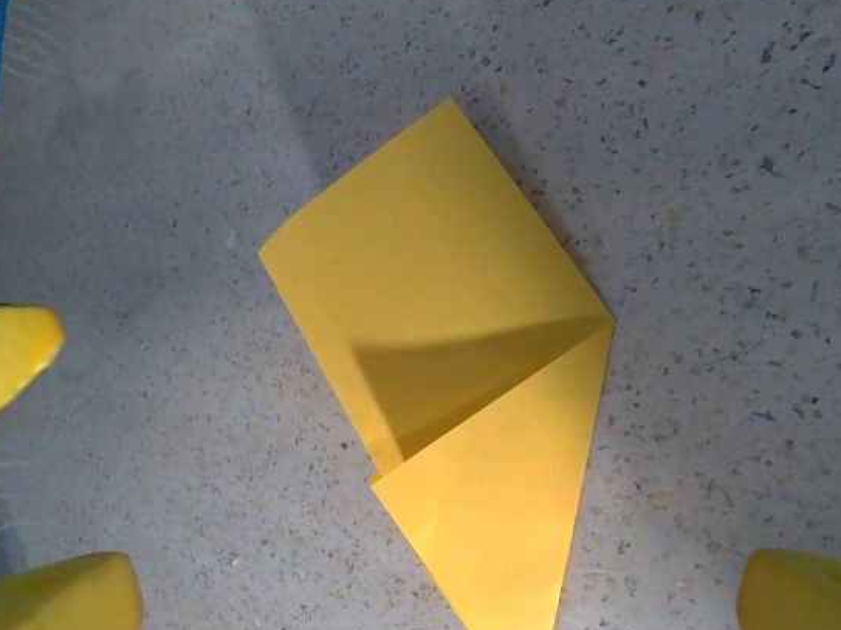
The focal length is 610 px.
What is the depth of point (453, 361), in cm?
20.3
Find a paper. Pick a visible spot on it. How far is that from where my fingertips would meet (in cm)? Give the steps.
Where the fingertips would meet: at (437, 582), depth: about 9.3 cm
Paper: at (454, 328), depth: about 20.4 cm
Forward = object depth - fingertip depth = 20.4 - 9.3 = 11.1 cm
Right of the fingertips: about 0.7 cm
Down from the fingertips: about -4.4 cm
Straight-line distance = sqrt(forward^2 + right^2 + down^2) = sqrt(11.1^2 + 0.7^2 + (-4.4)^2) = 12.0 cm
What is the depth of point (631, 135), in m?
0.190
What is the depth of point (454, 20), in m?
0.239
